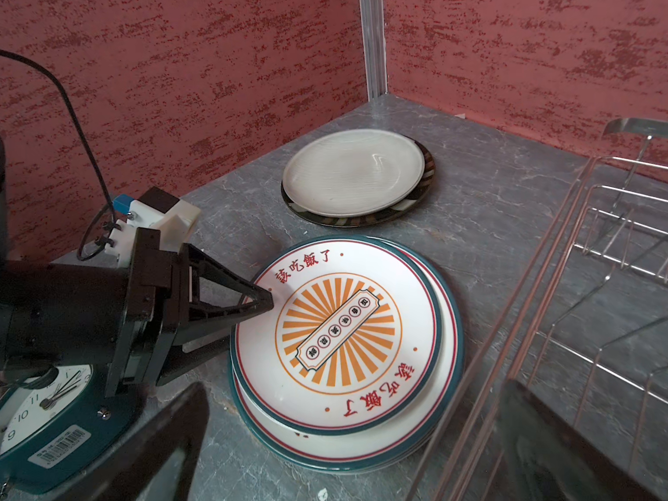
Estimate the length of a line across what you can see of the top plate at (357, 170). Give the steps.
Real size ≈ 20.2 cm
Opposite edges: (283, 184), (424, 161)
Size in the image = sqrt((424 - 283)^2 + (184 - 161)^2) = 143 px
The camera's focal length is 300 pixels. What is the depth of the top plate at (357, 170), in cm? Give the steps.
Depth = focal length * real size / size in the image = 300 * 20.2 / 143 = 42.4 cm
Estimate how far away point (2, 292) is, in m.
0.153
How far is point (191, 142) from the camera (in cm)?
53.2
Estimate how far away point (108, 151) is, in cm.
46.4
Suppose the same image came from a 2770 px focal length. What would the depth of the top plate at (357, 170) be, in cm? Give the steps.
Depth = focal length * real size / size in the image = 2770 * 20.2 / 143 = 391.3 cm
